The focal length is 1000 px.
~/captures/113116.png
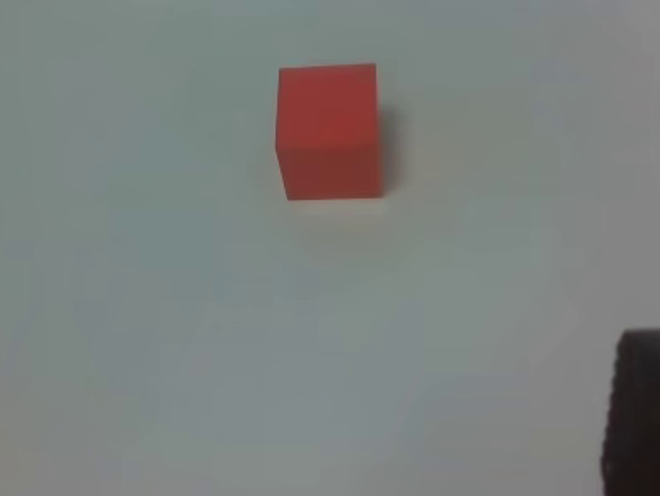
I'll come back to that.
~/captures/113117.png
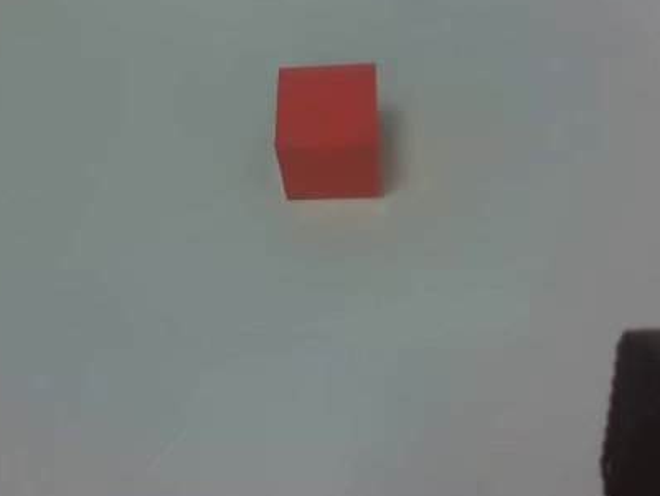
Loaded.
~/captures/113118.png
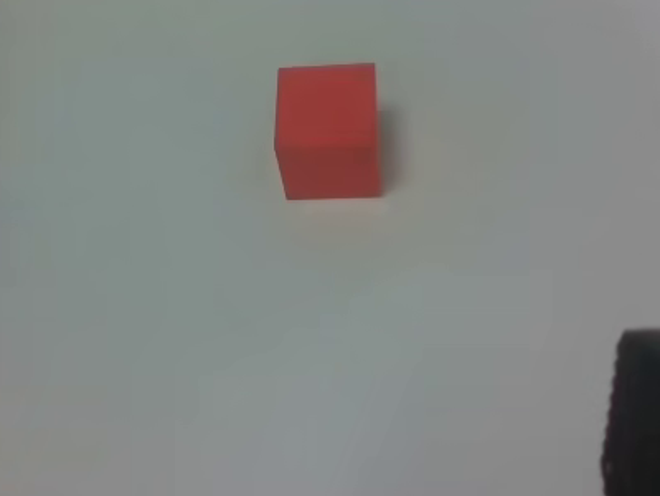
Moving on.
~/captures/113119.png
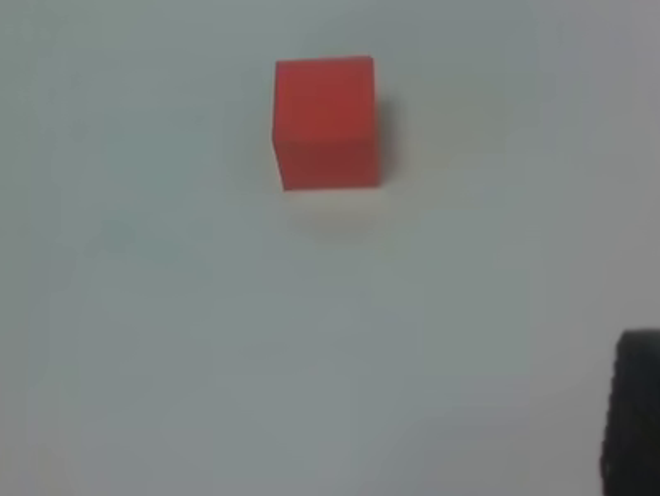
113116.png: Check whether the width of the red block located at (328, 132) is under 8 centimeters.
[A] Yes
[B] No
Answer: [A]
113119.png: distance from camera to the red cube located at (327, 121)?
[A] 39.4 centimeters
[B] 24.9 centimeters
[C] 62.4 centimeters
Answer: [A]
